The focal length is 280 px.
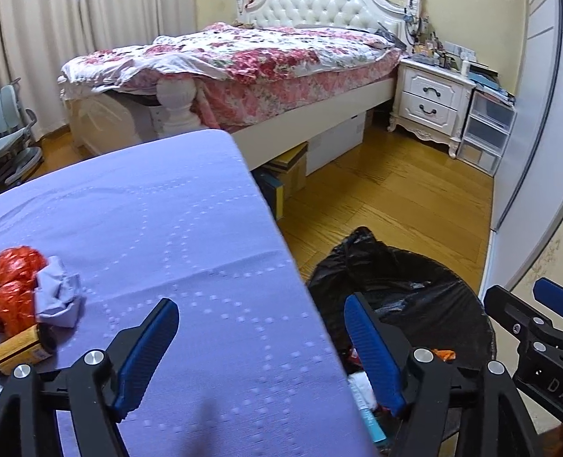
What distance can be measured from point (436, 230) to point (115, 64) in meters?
1.433

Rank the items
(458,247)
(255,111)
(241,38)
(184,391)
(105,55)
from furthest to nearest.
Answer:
(105,55) → (241,38) → (458,247) → (255,111) → (184,391)

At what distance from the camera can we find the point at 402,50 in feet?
4.954

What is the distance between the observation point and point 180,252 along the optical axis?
19.7 cm

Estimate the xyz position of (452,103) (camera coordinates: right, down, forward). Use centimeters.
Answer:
(110.7, -79.1, 139.7)

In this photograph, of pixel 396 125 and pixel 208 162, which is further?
pixel 396 125

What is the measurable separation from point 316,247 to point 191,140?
73.4 centimetres

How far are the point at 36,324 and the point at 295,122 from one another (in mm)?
1003

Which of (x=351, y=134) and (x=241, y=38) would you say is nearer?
(x=241, y=38)

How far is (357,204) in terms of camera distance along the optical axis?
1195 millimetres

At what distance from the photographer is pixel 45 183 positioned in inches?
11.17

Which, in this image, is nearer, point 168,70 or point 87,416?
point 87,416

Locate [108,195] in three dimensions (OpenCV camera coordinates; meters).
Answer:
(-0.184, -0.036, 0.254)

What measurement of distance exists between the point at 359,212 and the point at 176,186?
99.8 cm

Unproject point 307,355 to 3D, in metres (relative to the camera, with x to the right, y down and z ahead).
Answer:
(0.015, 0.070, 0.141)

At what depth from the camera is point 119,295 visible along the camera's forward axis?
0.166 metres

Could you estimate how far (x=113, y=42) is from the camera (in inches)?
75.46

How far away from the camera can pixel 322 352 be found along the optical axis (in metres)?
0.142

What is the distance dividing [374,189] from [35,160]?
2.402 metres

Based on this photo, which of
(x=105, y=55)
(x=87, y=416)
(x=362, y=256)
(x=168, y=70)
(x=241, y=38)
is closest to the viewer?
(x=87, y=416)

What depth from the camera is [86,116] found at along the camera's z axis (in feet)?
4.020

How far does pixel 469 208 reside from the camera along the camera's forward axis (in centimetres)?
121.3

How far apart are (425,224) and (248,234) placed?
3.685ft
